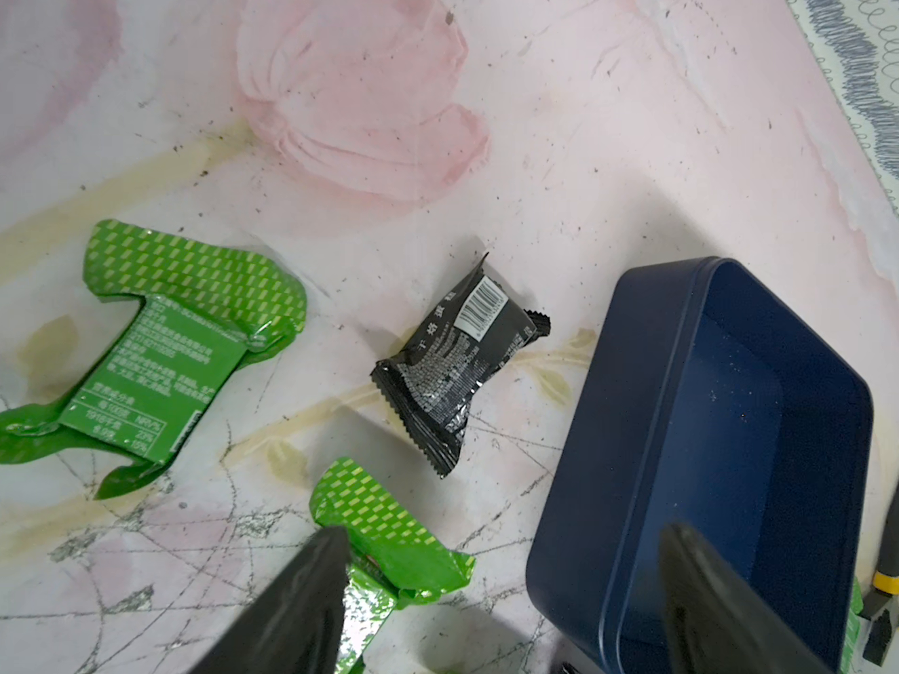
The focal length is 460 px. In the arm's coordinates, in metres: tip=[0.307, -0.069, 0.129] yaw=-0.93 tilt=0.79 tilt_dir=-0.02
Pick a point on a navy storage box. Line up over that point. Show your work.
Navy storage box: at (719, 434)
Where the gripper would land: (362, 456)
Error right in the picture ~ 0.234 m
Error up in the picture ~ -0.012 m (measured parallel to the ground, though from here the point appears above the landing spot)
Picture right, in the arm's axes = (cos(yaw), sin(yaw)) = (cos(-0.93), sin(-0.93)) = (0.598, -0.802)
Picture up, in the arm's axes = (-sin(yaw), cos(yaw)) = (0.802, 0.598)
Move = error right * picture right + error up * picture up = 0.234 * (0.598, -0.802) + (-0.012) * (0.802, 0.598) = (0.130, -0.195) m
Target = tip + move = (0.307, -0.069) + (0.130, -0.195) = (0.437, -0.264) m
Distance to move = sqrt(0.130**2 + (-0.195)**2) = 0.234 m
Lined up before the move (within 0.02 m)? 0.234 >= 0.02, so no
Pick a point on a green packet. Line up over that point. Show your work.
Green packet: at (353, 502)
Where the gripper would land: (362, 456)
Error right in the picture ~ -0.008 m
Error up in the picture ~ -0.011 m
Picture right, in the arm's axes = (cos(yaw), sin(yaw)) = (cos(-0.93), sin(-0.93)) = (0.598, -0.802)
Picture up, in the arm's axes = (-sin(yaw), cos(yaw)) = (0.802, 0.598)
Move = error right * picture right + error up * picture up = -0.008 * (0.598, -0.802) + (-0.011) * (0.802, 0.598) = (-0.014, 0.000) m
Target = tip + move = (0.307, -0.069) + (-0.014, 0.000) = (0.293, -0.069) m
Distance to move = sqrt((-0.014)**2 + 0.000**2) = 0.014 m
Lined up before the move (within 0.02 m)? 0.014 < 0.02, so yes
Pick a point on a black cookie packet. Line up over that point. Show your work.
Black cookie packet: at (475, 327)
Where the gripper would land: (362, 456)
Error right in the picture ~ 0.037 m
Error up in the picture ~ 0.048 m
Picture right, in the arm's axes = (cos(yaw), sin(yaw)) = (cos(-0.93), sin(-0.93)) = (0.598, -0.802)
Picture up, in the arm's axes = (-sin(yaw), cos(yaw)) = (0.802, 0.598)
Move = error right * picture right + error up * picture up = 0.037 * (0.598, -0.802) + 0.048 * (0.802, 0.598) = (0.061, -0.001) m
Target = tip + move = (0.307, -0.069) + (0.061, -0.001) = (0.368, -0.070) m
Distance to move = sqrt(0.061**2 + (-0.001)**2) = 0.061 m
Lined up before the move (within 0.02 m)? 0.061 >= 0.02, so no
